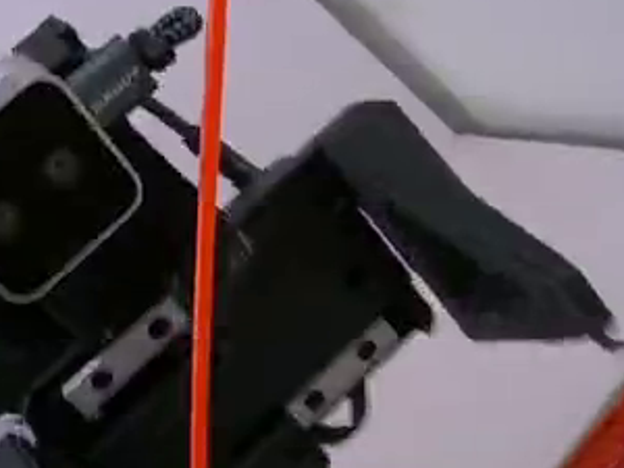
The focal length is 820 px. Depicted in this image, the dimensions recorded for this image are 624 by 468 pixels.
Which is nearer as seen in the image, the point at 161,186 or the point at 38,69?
the point at 38,69

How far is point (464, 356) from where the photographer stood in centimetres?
72.7

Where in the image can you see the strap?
[211, 190]

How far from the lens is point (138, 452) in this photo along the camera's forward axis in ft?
0.687

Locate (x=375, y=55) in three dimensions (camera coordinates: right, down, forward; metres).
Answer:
(0.066, -0.194, 0.919)

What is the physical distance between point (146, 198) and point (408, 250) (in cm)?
6.6

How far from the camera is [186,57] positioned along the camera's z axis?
0.836 meters

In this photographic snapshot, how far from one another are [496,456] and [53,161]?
527mm

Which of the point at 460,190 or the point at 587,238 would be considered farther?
the point at 587,238

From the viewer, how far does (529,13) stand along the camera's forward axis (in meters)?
0.704

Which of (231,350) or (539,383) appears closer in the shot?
(231,350)

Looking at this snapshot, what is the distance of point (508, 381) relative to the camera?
2.190ft

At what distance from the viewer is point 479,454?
2.096ft

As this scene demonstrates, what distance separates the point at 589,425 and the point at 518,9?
0.343 m

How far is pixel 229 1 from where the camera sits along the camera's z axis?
845 mm

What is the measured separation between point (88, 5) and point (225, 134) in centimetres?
19.0

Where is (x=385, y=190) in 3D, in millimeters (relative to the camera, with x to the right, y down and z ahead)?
(16, -9, 184)

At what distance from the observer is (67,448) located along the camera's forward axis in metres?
0.204
